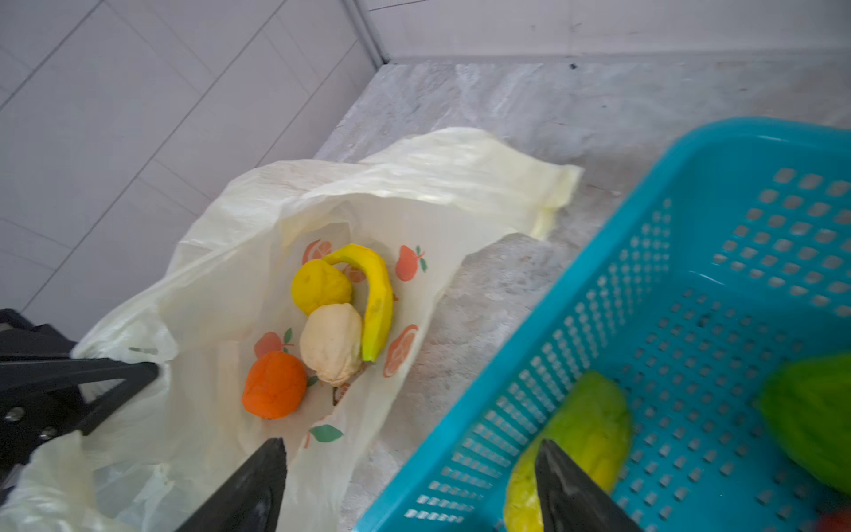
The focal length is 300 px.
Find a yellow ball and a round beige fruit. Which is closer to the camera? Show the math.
Yellow ball: pixel (320, 284), depth: about 34.7 cm
Round beige fruit: pixel (331, 342), depth: about 30.0 cm
Depths: 30.0 < 34.7
Closer: round beige fruit
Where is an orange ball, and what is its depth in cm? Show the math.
Pixel: (273, 384)
Opposite edges: (247, 375), (303, 396)
Apparent span = sqrt((303 - 247)^2 + (396 - 375)^2) = 60 px
Actual span: about 6.5 cm
Depth = focal length * actual span / apparent span = 300 * 6.5 / 60 = 32.5 cm
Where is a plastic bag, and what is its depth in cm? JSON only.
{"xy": [437, 165], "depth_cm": 14.7}
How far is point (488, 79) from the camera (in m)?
0.454
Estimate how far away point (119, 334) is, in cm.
17.3
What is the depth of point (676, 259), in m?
0.236
